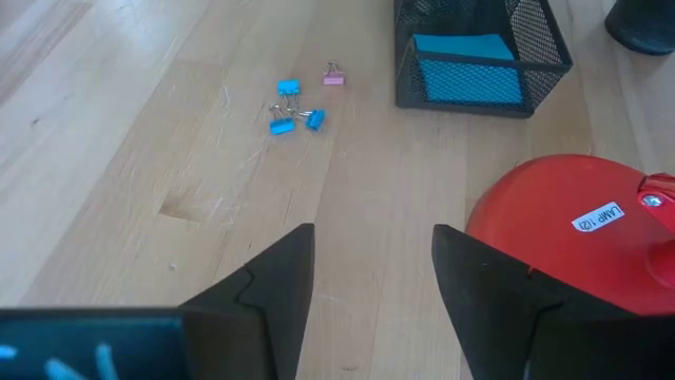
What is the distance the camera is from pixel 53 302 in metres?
0.183

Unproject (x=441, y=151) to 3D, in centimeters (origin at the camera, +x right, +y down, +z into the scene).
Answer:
(7.6, -2.7, 24.6)

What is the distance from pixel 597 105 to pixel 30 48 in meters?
0.457

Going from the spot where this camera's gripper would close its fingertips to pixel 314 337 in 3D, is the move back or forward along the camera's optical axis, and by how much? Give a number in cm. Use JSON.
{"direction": "forward", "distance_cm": 7.3}

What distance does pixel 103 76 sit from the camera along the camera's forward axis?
0.858 feet

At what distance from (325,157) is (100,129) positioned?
0.158m

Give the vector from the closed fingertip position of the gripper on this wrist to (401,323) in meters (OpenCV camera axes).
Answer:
(0.026, 0.055, 0.079)

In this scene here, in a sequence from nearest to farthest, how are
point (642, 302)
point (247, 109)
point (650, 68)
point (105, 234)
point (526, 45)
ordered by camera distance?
point (642, 302) < point (105, 234) < point (247, 109) < point (526, 45) < point (650, 68)

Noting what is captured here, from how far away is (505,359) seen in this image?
0.224 feet

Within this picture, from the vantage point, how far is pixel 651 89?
0.289 meters

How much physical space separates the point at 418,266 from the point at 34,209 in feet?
0.767

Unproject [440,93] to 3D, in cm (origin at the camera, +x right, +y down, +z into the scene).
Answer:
(7.7, -7.0, 25.1)

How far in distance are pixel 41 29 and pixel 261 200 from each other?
247mm

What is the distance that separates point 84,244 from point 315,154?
14.9 centimetres

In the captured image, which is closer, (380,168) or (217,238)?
(217,238)

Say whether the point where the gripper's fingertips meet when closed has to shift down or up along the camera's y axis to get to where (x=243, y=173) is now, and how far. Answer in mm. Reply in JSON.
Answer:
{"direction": "up", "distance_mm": 29}

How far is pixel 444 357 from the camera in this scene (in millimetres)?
181

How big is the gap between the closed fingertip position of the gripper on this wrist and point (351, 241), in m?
0.101

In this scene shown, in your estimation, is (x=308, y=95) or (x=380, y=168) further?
(x=308, y=95)

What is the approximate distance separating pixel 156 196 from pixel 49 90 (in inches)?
5.14

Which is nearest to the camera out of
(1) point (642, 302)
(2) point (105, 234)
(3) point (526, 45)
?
(1) point (642, 302)

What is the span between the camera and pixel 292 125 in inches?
9.62

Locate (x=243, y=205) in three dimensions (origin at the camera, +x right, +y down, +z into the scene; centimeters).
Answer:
(-5.7, 1.0, 21.7)

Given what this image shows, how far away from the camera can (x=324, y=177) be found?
230 mm

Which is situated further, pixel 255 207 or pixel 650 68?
pixel 650 68

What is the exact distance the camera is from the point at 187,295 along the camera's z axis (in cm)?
18.9

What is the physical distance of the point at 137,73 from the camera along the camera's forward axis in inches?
10.44
